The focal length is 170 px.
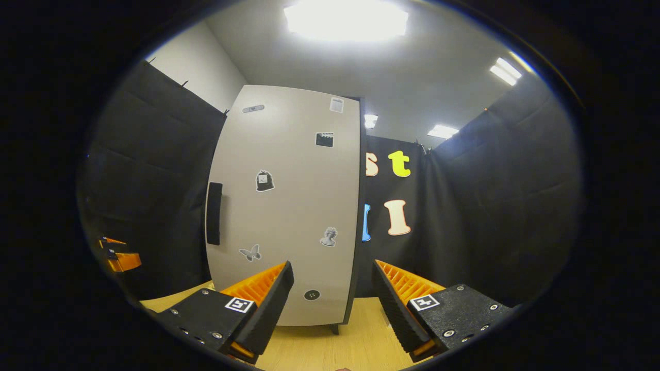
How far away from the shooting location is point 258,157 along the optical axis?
31.9 centimetres

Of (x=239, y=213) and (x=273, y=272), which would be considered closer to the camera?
(x=273, y=272)

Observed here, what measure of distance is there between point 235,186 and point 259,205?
70 millimetres

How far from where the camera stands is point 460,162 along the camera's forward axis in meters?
0.690

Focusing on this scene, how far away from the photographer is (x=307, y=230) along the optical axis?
0.322 m

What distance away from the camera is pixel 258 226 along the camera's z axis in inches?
11.89

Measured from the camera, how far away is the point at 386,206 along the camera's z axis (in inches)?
36.33

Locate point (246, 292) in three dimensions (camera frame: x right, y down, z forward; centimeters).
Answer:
(-5.6, 7.8, 7.8)

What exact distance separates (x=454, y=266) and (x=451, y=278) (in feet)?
0.251

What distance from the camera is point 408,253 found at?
0.804 metres

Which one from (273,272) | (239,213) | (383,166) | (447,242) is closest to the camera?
(273,272)

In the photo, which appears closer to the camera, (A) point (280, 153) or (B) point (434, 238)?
(A) point (280, 153)

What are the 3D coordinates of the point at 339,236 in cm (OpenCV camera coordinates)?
(1.8, 11.2, 32.9)

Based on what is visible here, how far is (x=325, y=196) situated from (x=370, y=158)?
2.605ft

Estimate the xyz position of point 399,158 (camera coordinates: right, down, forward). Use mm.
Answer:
(481, -242, 1053)

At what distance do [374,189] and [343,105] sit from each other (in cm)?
67.1

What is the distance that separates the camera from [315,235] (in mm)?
322

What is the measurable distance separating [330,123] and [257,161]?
0.197 metres

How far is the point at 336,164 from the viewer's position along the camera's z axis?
354 millimetres

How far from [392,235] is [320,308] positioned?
669 millimetres

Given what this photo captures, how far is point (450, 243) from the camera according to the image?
649 mm

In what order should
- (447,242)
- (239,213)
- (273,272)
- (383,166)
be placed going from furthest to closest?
1. (383,166)
2. (447,242)
3. (239,213)
4. (273,272)

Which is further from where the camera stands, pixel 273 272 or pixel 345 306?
pixel 345 306
